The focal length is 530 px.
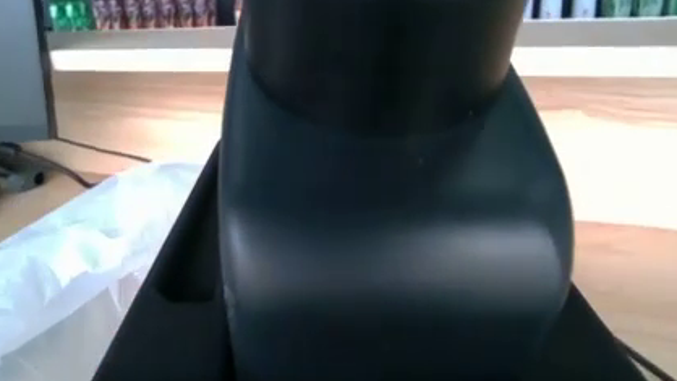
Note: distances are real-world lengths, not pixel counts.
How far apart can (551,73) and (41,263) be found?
0.332 metres

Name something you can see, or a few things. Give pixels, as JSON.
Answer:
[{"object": "black bottle", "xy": [384, 195]}]

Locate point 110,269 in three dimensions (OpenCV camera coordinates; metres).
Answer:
(-0.109, 0.038, 0.247)

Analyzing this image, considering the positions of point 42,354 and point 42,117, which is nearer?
point 42,354

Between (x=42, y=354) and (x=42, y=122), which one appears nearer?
(x=42, y=354)

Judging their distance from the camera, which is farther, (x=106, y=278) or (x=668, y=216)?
(x=668, y=216)

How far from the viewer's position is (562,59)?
0.363m

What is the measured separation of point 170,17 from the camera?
1.869 metres

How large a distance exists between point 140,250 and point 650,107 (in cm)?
42.2

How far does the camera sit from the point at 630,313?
0.413m

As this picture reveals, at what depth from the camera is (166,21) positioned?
188.0 cm

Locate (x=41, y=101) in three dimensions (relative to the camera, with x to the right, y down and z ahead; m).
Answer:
(-0.279, -0.084, 0.473)

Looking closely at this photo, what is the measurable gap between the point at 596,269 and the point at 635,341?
81 millimetres

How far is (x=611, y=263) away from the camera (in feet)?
1.537

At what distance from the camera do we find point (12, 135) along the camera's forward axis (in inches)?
18.97

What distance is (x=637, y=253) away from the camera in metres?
0.479

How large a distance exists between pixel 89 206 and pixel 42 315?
0.070 meters

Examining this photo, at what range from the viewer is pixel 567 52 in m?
0.362
